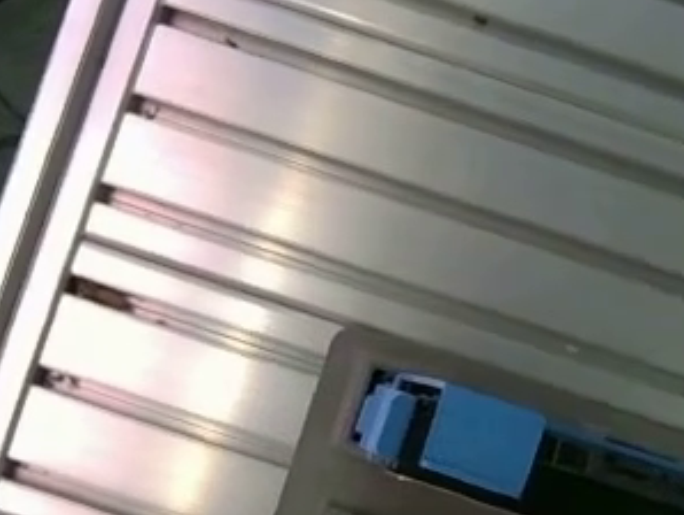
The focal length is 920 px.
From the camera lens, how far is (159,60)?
0.40 m

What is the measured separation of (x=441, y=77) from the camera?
394 millimetres

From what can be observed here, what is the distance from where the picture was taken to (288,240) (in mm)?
385

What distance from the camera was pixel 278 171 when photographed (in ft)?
1.27

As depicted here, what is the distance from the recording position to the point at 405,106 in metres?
0.39

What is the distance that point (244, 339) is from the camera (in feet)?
1.25

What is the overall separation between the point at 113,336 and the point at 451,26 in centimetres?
19.3

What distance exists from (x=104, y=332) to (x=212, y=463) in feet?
0.23

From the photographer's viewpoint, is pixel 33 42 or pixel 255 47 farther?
pixel 33 42

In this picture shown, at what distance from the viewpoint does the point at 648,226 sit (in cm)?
38.2

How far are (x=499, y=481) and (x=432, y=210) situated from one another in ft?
0.62

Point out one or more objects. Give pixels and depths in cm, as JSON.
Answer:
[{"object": "disk", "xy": [584, 477], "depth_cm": 21.8}]

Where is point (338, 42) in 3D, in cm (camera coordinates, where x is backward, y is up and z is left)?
(-39.6, 9.0, 0.1)

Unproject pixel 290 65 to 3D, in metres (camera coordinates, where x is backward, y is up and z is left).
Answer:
(-0.396, 0.081, 0.021)

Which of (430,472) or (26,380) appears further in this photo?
(26,380)

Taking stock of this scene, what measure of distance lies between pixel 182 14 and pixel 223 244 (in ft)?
0.33

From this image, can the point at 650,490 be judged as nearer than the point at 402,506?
Yes

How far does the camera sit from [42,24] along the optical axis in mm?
1266
